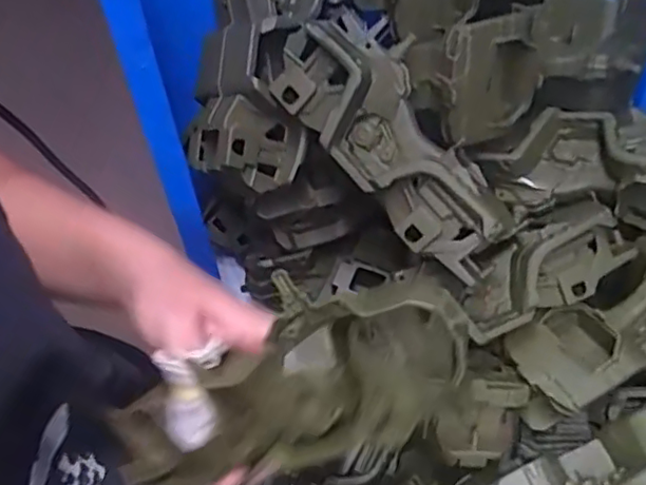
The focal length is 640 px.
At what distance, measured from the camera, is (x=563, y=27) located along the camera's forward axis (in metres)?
0.465

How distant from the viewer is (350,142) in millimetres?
411

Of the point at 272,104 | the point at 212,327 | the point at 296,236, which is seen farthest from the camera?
the point at 296,236

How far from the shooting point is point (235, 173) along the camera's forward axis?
425mm

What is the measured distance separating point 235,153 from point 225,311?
0.142 metres

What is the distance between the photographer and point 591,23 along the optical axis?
457 millimetres

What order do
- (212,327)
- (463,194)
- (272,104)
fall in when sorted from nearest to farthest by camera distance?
1. (212,327)
2. (463,194)
3. (272,104)

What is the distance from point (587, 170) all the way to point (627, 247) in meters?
0.060

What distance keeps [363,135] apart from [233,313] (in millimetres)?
157

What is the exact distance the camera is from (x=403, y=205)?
15.58 inches

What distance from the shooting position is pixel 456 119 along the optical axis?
434 millimetres

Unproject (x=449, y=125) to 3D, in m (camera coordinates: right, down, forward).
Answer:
(0.083, -0.076, 0.431)

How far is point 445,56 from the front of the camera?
42.0 centimetres

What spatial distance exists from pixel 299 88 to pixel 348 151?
0.159ft

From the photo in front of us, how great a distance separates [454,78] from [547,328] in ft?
0.581

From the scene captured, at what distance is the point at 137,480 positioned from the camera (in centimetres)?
31.2

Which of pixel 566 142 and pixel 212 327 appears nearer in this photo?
pixel 212 327

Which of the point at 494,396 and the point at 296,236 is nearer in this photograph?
the point at 494,396

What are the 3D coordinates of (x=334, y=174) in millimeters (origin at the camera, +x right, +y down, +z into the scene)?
(9, -52, 508)

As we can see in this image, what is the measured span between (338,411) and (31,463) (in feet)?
0.404

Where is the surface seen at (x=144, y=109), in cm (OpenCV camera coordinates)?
(-10.3, -7.6, 38.6)

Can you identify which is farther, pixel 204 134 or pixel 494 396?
pixel 204 134

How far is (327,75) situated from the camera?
1.310ft
